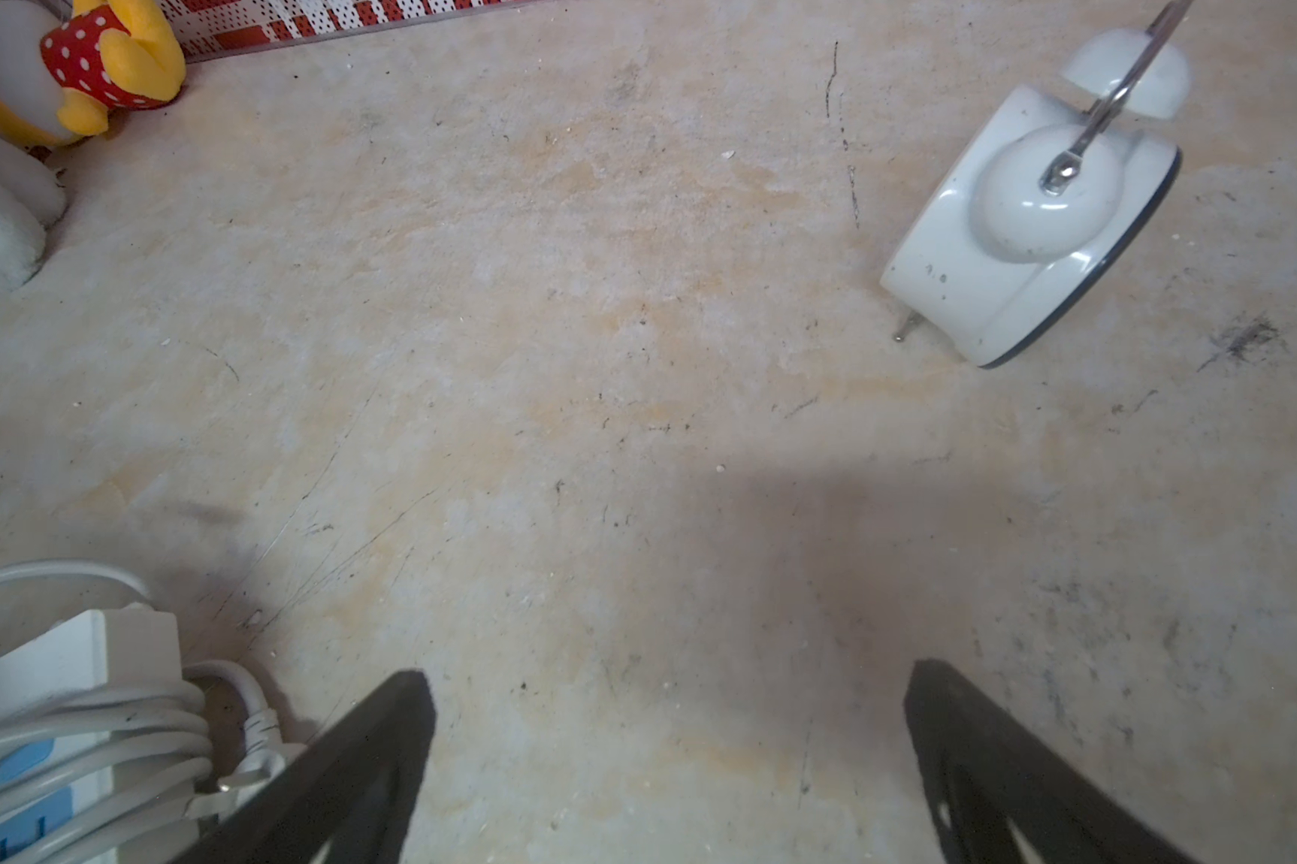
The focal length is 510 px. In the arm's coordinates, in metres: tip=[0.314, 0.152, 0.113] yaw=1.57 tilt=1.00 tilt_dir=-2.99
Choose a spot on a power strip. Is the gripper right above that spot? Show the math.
Power strip: at (106, 647)
Where the gripper would land: (731, 721)
Offset right in the picture: about -0.228 m
Offset up in the picture: about 0.021 m
Picture right, in the arm's axes = (cos(yaw), sin(yaw)) = (cos(1.57), sin(1.57)) = (0.001, 1.000)
Picture up, in the arm's axes = (-sin(yaw), cos(yaw)) = (-1.000, 0.001)
Move = offset right * picture right + offset up * picture up = -0.228 * (0.001, 1.000) + 0.021 * (-1.000, 0.001) = (-0.021, -0.228) m
New position = tip + move = (0.314, 0.152) + (-0.021, -0.228) = (0.293, -0.076) m
Length of the move = sqrt((-0.021)^2 + (-0.228)^2) = 0.229 m
Lined up (within 0.02 m)? 0.229 >= 0.02, so no
